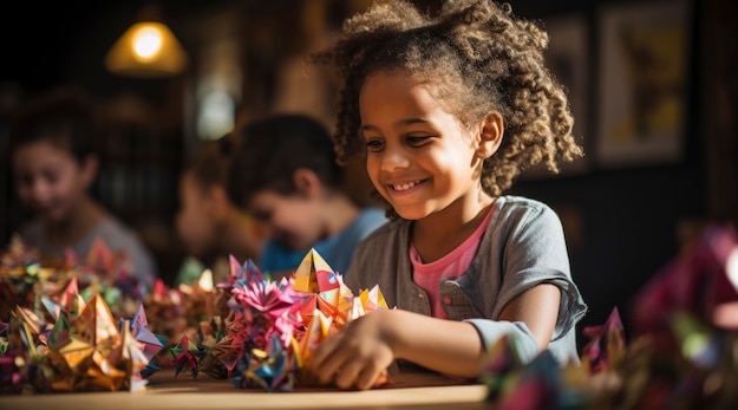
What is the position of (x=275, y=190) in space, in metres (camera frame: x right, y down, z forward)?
(-0.31, -0.05, 3.04)

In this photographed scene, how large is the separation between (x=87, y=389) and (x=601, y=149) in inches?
182

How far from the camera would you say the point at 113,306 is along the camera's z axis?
2.08 metres

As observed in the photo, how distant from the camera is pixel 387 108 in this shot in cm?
159

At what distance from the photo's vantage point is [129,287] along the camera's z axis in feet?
7.50

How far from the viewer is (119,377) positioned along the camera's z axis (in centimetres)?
114

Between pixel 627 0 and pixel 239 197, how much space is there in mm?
2986

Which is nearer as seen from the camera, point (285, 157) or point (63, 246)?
point (285, 157)

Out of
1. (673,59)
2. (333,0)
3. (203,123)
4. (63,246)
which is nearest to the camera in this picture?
(63,246)

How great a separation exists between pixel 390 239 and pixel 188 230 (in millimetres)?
2515

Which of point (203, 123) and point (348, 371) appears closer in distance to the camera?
point (348, 371)

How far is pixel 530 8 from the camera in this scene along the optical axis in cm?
586

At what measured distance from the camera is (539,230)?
59.8 inches

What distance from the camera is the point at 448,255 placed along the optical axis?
66.3 inches

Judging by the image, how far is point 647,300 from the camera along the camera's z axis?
801mm

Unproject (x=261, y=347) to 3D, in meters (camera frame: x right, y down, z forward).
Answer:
(-0.14, 0.19, 1.18)

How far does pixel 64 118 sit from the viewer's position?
4.00 meters

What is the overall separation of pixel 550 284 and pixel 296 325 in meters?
0.43

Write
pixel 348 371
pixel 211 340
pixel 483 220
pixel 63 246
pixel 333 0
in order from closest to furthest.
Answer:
pixel 348 371 < pixel 211 340 < pixel 483 220 < pixel 63 246 < pixel 333 0

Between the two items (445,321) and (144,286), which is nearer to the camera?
(445,321)

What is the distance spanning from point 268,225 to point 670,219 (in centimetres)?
269

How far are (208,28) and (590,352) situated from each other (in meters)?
8.77

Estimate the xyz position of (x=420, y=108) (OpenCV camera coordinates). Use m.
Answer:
(0.09, -0.17, 1.59)
